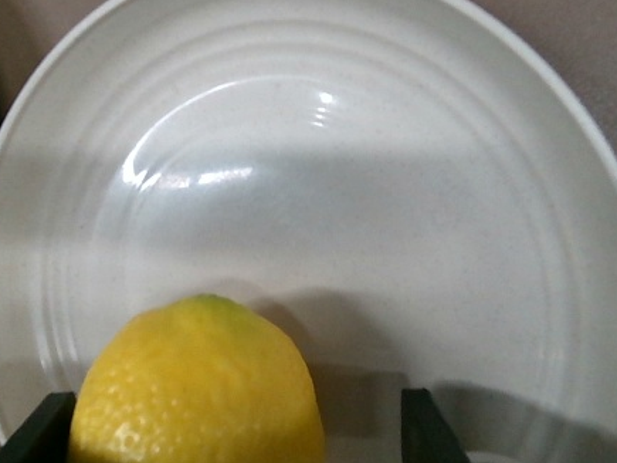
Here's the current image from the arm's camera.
### Answer this for the image: the plate at (x=387, y=212) closer to the camera than the lemon at (x=197, y=425)? Answer yes or no.
No.

### distance from the lemon at (x=197, y=425) to the plate at (x=387, y=212)?
7.5 cm.

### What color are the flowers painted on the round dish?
The dish has no painted flowers; it is a plain off-white with faint circular ridges.

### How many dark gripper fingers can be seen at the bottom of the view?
Two fingers

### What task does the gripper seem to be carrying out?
It seems to be picking up a lemon from a plate or putting it down there.

### Does the surface at (x=78, y=432) fall at a range of less than 5.3 cm from the camera? Answer yes or no.
No.

